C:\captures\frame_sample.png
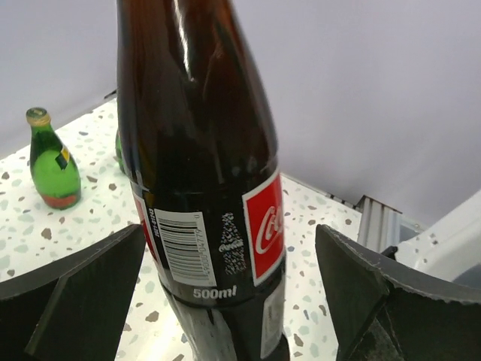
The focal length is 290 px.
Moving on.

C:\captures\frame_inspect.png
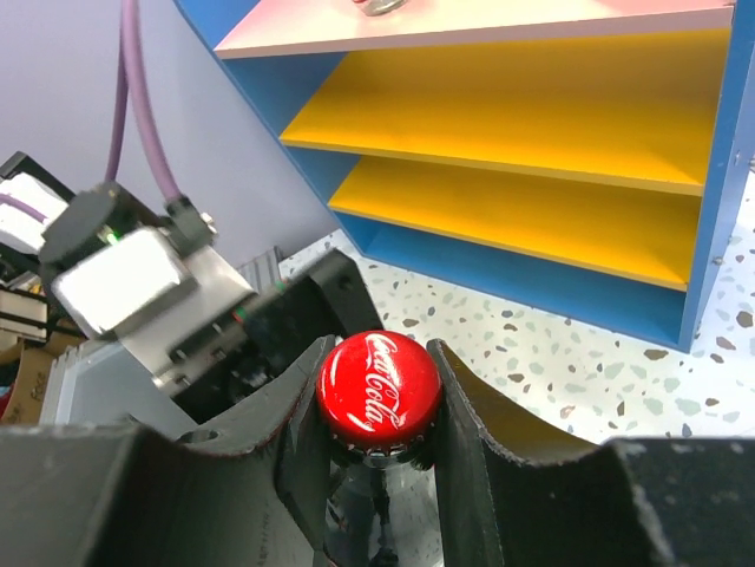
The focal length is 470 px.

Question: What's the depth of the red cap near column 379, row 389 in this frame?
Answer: about 9.7 centimeters

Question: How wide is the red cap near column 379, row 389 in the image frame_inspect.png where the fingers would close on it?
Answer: about 2.6 centimeters

